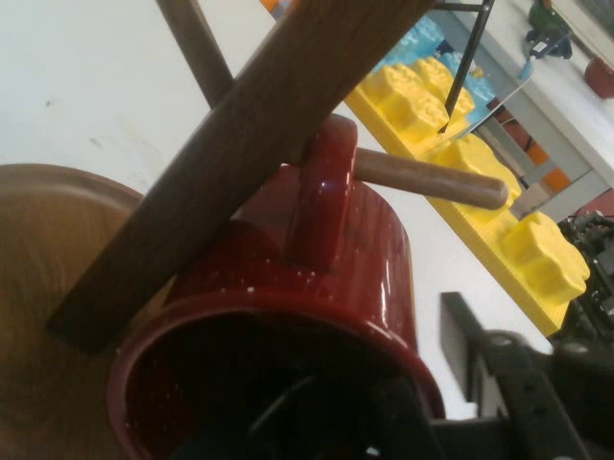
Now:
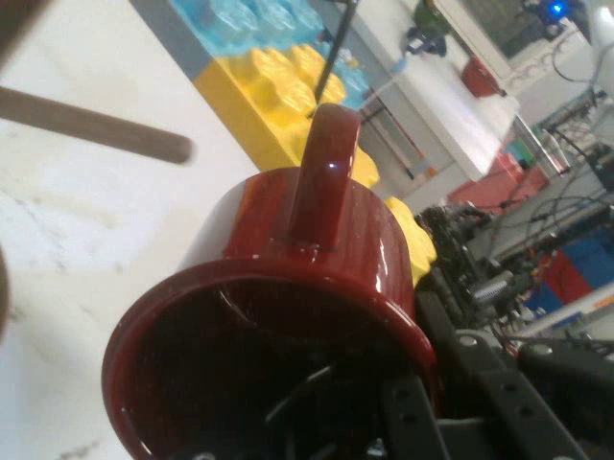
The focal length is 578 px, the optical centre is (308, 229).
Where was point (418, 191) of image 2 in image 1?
[551, 201]
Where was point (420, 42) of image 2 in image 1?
[544, 45]
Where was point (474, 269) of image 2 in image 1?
[606, 284]
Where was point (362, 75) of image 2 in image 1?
[487, 84]
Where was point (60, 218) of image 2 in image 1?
hidden
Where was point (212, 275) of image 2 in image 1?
moved
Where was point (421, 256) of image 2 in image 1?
[575, 274]
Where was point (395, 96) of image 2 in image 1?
[522, 103]
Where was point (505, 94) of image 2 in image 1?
out of view
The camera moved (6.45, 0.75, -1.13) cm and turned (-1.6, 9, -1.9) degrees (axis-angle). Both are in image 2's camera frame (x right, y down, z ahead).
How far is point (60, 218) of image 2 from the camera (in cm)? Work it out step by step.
Match in image 1: hidden, so can't triangulate
Depth by eye ≈ 34.8 cm
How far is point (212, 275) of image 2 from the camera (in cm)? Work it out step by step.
Match in image 1: it moved, so can't triangulate
Depth by eye ≈ 13.0 cm
